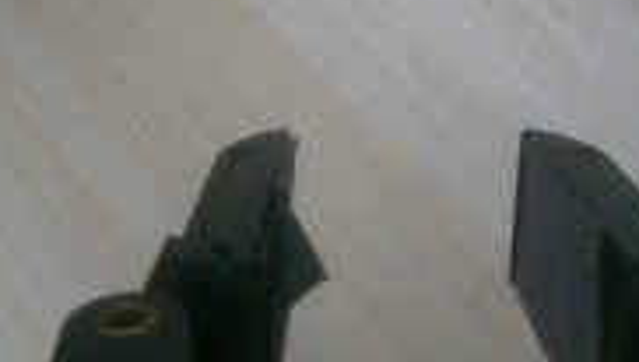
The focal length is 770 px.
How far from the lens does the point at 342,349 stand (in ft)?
0.492

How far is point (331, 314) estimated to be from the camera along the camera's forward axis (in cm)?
15.2

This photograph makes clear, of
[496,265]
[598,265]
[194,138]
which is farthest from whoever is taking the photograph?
[194,138]

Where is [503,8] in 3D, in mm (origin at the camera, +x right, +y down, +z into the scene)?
(39, -36, 157)

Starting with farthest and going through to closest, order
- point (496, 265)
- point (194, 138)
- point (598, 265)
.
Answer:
point (194, 138)
point (496, 265)
point (598, 265)

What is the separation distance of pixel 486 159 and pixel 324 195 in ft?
0.110

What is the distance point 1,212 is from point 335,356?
0.083 meters

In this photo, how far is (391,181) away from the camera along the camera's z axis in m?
0.155

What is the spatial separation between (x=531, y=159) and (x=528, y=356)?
0.058 metres

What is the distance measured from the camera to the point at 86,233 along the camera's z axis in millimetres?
168

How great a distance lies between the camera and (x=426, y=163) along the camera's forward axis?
0.506ft

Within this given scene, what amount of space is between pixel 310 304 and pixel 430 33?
0.061 metres

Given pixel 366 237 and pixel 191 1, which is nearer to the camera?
pixel 366 237

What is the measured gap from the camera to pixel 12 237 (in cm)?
17.2

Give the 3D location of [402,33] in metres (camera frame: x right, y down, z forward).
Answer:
(0.018, -0.032, 0.161)

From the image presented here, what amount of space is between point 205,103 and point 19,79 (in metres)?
0.048

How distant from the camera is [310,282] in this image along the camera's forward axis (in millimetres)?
153

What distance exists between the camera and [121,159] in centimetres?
17.0

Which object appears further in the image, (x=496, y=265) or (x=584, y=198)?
(x=496, y=265)

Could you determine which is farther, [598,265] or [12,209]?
[12,209]

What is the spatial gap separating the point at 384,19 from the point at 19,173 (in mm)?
89

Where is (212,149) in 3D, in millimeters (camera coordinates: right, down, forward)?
(-23, -7, 165)

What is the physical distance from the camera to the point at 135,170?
168 mm
